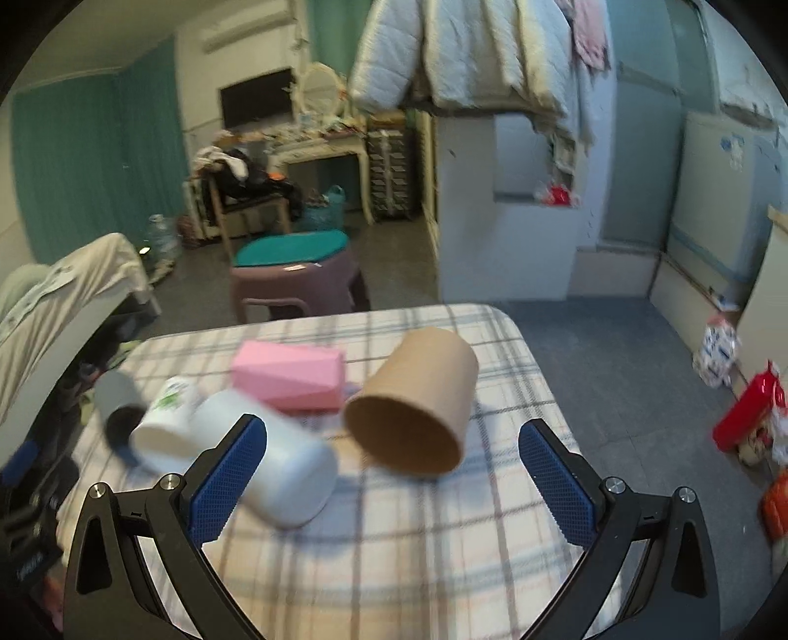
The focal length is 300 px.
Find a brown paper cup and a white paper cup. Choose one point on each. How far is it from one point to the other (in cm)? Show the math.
Brown paper cup: at (409, 416), depth ≈ 24.9 cm
White paper cup: at (294, 481), depth ≈ 15.5 cm
Gap in the image plane ≈ 7.3 cm
Depth gap = 24.9 − 15.5 = 9.4 cm
Straight-line distance = √(gap in the image plane² + depth gap²) = √(7.3² + 9.4²) = 11.9 cm
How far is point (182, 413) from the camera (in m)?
0.205
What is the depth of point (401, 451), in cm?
22.5
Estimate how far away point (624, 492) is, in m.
0.054
